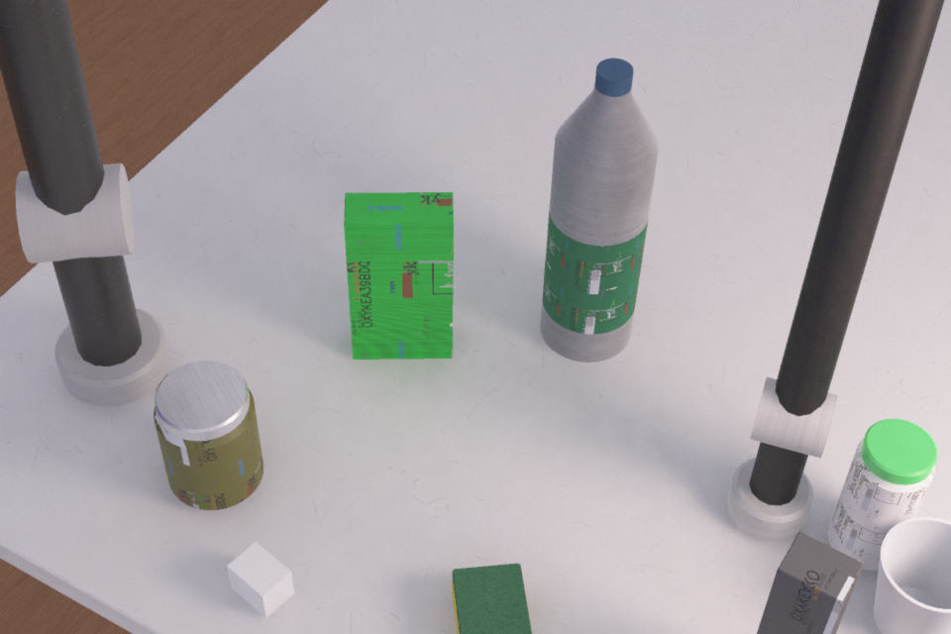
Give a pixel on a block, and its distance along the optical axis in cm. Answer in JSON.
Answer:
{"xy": [261, 580], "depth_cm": 114.9}

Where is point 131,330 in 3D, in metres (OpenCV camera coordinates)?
(-0.308, 0.012, 1.283)

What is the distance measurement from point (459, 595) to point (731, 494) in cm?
25.6

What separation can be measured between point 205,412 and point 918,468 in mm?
565

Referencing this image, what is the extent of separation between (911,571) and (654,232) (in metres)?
0.453

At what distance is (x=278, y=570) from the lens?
115.6cm

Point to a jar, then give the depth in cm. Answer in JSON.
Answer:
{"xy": [208, 435], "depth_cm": 115.6}

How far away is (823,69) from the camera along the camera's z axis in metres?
1.661

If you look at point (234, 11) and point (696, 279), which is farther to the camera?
point (234, 11)

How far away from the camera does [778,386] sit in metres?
1.128

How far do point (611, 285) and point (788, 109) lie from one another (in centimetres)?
45.3

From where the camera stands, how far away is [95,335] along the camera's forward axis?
1.262 m

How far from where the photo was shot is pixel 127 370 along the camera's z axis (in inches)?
50.81

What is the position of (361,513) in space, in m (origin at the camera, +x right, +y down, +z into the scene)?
(-0.098, 0.169, 1.234)

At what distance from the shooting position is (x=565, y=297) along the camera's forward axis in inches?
51.21

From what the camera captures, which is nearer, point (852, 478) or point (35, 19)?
point (35, 19)

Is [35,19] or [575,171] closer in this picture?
[35,19]

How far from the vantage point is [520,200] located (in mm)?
1502

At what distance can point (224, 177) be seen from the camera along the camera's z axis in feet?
4.977
